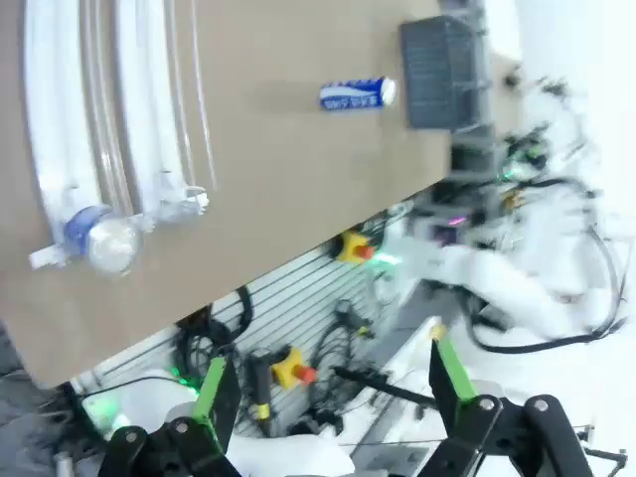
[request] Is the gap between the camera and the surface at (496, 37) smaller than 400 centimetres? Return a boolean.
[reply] True
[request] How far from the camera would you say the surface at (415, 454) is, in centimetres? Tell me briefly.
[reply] Roughly 106.9 centimetres from the viewpoint.
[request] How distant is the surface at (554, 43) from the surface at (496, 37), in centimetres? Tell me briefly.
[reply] 178.5 centimetres or so.
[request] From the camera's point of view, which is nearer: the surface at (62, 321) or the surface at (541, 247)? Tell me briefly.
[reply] The surface at (62, 321) is closest.
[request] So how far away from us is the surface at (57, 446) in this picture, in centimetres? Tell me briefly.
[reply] 100.4 centimetres.
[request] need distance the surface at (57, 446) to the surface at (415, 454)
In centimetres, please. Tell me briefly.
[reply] Around 138.9 centimetres, point to point.
